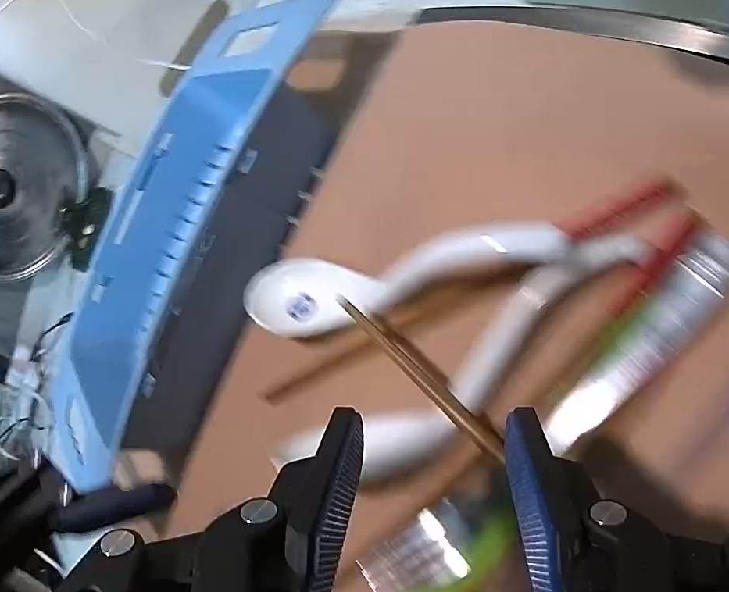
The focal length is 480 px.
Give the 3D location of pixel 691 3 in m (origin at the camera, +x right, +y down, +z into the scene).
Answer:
(0.160, -0.152, 0.170)

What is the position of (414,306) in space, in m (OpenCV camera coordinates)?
(0.021, 0.004, 0.203)

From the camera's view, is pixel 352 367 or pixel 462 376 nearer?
pixel 462 376

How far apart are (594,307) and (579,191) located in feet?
0.157

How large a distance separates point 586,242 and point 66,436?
39.2 centimetres

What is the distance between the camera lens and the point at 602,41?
0.183m

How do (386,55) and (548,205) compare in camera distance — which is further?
(386,55)

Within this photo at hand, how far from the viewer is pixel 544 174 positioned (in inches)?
7.20

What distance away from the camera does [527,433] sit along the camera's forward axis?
0.102 m

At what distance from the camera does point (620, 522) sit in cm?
6.8

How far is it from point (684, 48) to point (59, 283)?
893 millimetres

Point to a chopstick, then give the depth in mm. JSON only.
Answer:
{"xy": [423, 372], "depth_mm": 191}

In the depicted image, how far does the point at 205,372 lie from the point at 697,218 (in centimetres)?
27.9

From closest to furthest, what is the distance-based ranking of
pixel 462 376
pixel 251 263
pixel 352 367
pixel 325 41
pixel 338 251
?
1. pixel 462 376
2. pixel 352 367
3. pixel 338 251
4. pixel 251 263
5. pixel 325 41

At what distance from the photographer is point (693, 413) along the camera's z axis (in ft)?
0.401

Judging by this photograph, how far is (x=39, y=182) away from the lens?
2.104 ft

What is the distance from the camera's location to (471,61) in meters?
0.235

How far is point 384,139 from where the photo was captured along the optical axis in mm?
261
